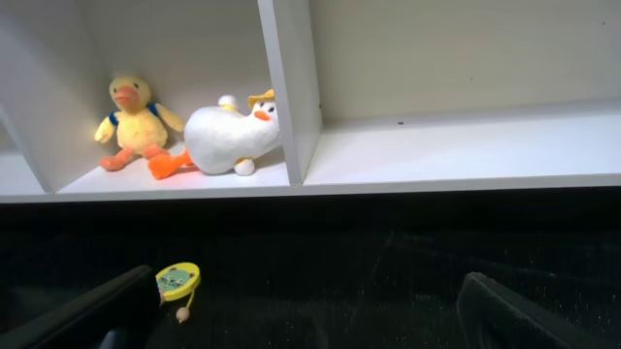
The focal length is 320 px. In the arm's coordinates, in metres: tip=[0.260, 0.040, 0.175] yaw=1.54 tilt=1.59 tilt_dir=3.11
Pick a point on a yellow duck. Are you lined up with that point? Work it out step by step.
Yellow duck: at (141, 134)
Where the gripper would land if lowered vertically: below the image
Offset right in the image ~ -0.238 m
Offset up in the image ~ 0.322 m
Image right, in the arm's axes = (cos(yaw), sin(yaw)) = (cos(1.54), sin(1.54)) = (0.031, 1.000)
Image up, in the arm's axes = (-sin(yaw), cos(yaw)) = (-1.000, 0.031)
Move = offset right * image right + offset up * image up = -0.238 * (0.031, 1.000) + 0.322 * (-1.000, 0.031) = (-0.329, -0.228) m
Goal = tip + move = (0.260, 0.040) + (-0.329, -0.228) = (-0.069, -0.188) m
Length of the move = sqrt((-0.329)**2 + (-0.228)**2) = 0.400 m
Lined up (within 0.02 m)? 0.400 >= 0.02, so no
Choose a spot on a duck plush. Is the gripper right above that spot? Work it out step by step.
Duck plush: at (231, 137)
Where the gripper would land if lowered vertically: below the image
Offset right in the image ~ -0.097 m
Offset up in the image ~ 0.254 m
Image right, in the arm's axes = (cos(yaw), sin(yaw)) = (cos(1.54), sin(1.54)) = (0.031, 1.000)
Image up, in the arm's axes = (-sin(yaw), cos(yaw)) = (-1.000, 0.031)
Move = offset right * image right + offset up * image up = -0.097 * (0.031, 1.000) + 0.254 * (-1.000, 0.031) = (-0.257, -0.089) m
Goal = tip + move = (0.260, 0.040) + (-0.257, -0.089) = (0.003, -0.049) m
Length of the move = sqrt((-0.257)**2 + (-0.089)**2) = 0.272 m
Lined up (within 0.02 m)? 0.272 >= 0.02, so no
